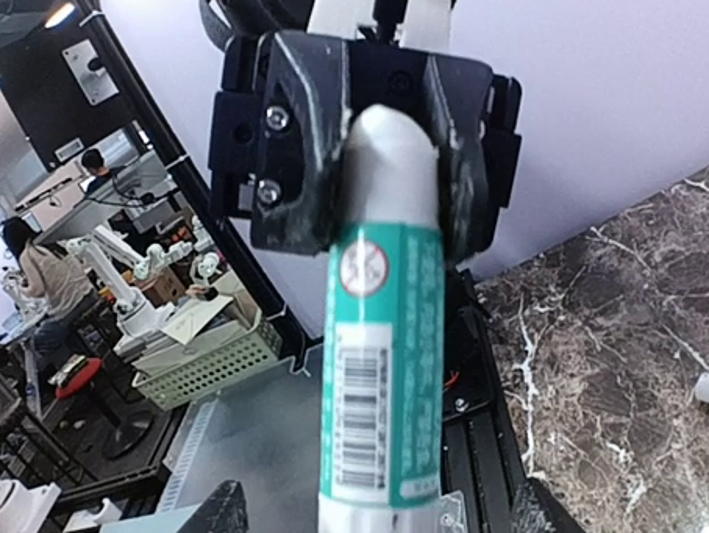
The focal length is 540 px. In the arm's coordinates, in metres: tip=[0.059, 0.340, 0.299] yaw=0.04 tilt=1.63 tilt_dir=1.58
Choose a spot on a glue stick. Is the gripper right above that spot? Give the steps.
Glue stick: at (383, 372)
Where the gripper would land: (379, 506)
Gap right in the image ≈ 0.012 m
Gap up in the image ≈ 0.011 m
Image right, in the arm's axes = (cos(yaw), sin(yaw)) = (cos(0.04), sin(0.04)) = (0.999, 0.040)
Image up, in the arm's axes = (-sin(yaw), cos(yaw)) = (-0.040, 0.999)
Move = gap right × image right + gap up × image up = 0.012 × (0.999, 0.040) + 0.011 × (-0.040, 0.999) = (0.012, 0.011) m
Target = tip + move = (0.059, 0.340) + (0.012, 0.011) = (0.071, 0.351) m
Length of the move = √(0.012² + 0.011²) = 0.016 m
Lined up (within 0.02 m)? 0.016 < 0.02, so yes
